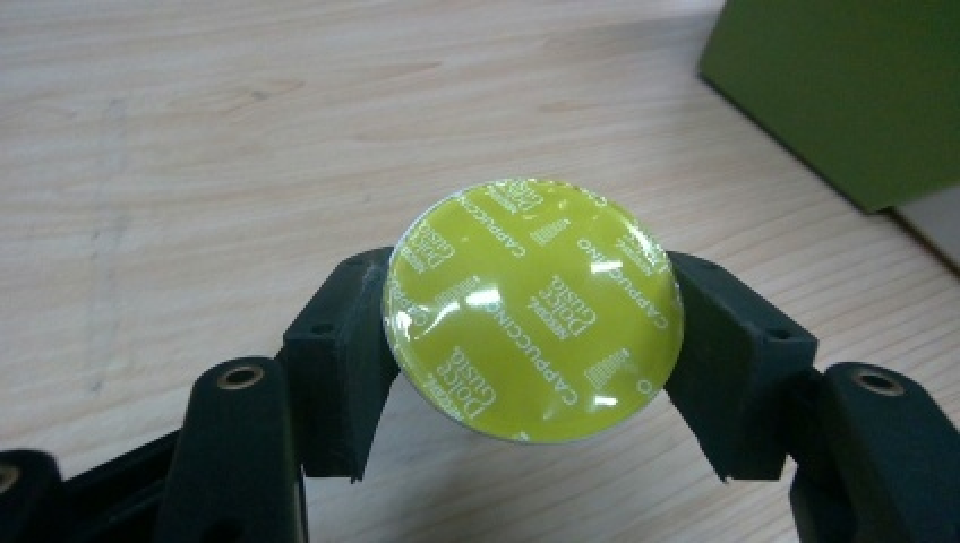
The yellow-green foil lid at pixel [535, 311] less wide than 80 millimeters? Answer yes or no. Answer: Yes.
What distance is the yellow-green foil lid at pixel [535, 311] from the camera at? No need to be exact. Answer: 76 millimeters.
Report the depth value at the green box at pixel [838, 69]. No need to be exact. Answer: 204 millimeters.
